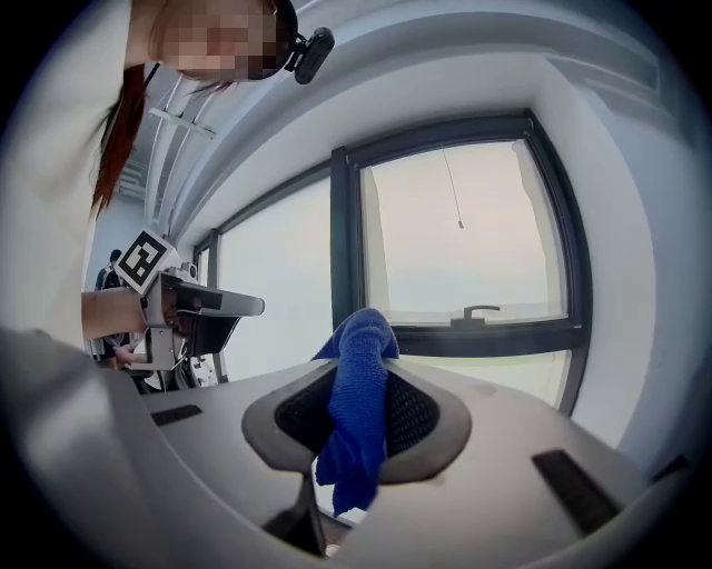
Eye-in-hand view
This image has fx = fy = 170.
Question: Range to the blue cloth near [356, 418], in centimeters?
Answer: 6.9 centimeters

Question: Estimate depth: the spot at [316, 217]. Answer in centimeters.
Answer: 86.9 centimeters

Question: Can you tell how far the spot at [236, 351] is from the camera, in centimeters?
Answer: 128.5 centimeters

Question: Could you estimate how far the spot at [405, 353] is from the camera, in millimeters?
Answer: 580 millimeters

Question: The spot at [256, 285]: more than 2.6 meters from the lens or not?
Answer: Nope

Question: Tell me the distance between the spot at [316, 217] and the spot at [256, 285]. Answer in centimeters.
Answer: 68.6 centimeters

